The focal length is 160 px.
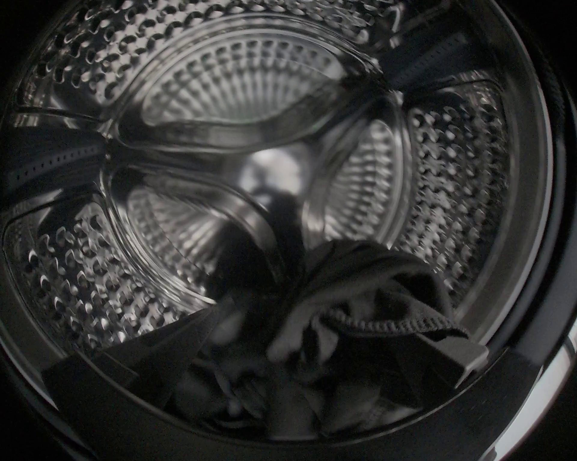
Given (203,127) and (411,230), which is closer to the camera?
(203,127)

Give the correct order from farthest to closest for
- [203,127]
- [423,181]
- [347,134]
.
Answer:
[423,181] > [347,134] > [203,127]

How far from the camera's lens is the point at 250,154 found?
158mm

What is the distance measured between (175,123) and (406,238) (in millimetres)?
394

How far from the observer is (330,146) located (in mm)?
171

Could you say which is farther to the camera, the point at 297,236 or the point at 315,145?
the point at 297,236

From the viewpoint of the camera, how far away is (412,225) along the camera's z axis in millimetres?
238

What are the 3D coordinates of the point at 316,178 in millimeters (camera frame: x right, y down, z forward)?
(35, -60, 177)

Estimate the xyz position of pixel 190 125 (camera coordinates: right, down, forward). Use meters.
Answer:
(-0.110, -0.118, 0.139)

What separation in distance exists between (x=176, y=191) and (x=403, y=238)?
36.9cm

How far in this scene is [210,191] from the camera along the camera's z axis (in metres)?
0.169

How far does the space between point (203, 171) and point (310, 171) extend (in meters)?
0.124

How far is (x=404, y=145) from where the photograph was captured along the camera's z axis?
216 millimetres

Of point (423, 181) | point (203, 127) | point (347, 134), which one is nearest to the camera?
point (203, 127)

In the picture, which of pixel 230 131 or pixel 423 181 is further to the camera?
pixel 423 181

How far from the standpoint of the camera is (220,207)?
0.582ft

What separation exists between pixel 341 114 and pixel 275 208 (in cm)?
15.2

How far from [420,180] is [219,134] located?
1.053 ft

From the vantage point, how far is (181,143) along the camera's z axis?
0.144m

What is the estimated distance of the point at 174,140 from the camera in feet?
0.465

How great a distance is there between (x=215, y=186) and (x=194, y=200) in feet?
0.109

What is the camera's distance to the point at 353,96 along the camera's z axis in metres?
0.167

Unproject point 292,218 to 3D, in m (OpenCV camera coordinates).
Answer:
(0.006, -0.014, 0.188)
